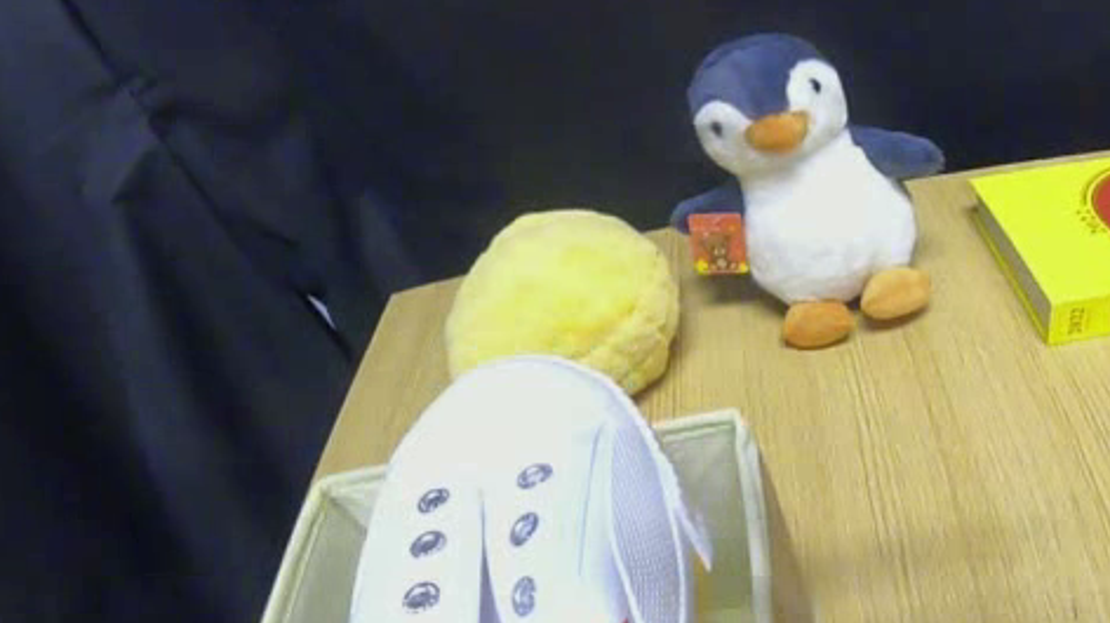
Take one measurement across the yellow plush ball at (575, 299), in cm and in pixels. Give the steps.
True size ~ 14.8 cm
Endpoints: (459, 287), (683, 311)
Size in the image = sqrt((683 - 459)**2 + (311 - 287)**2) = 225 px
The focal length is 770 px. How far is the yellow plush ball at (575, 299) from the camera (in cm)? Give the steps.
Distance from the camera = focal length * true size / size in the image = 770 * 14.8 / 225 = 50.6 cm
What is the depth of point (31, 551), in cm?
67.1
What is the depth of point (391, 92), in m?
0.765
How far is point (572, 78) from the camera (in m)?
0.715
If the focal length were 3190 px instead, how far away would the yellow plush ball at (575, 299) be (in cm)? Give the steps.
Distance from the camera = focal length * true size / size in the image = 3190 * 14.8 / 225 = 209.8 cm
